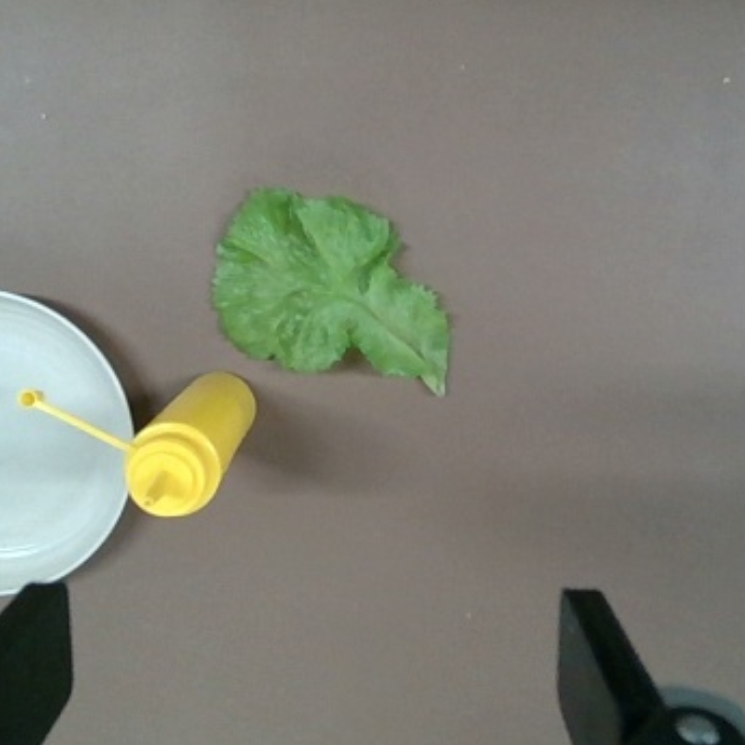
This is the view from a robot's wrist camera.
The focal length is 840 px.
[request] What's the minimum gripper opening that fits around the green lettuce leaf in millimetres? No need to be exact. Number only.
[reply] 144
[request] What's the range from the camera to the green lettuce leaf in millimetres? No need to be exact. Number only.
[reply] 534
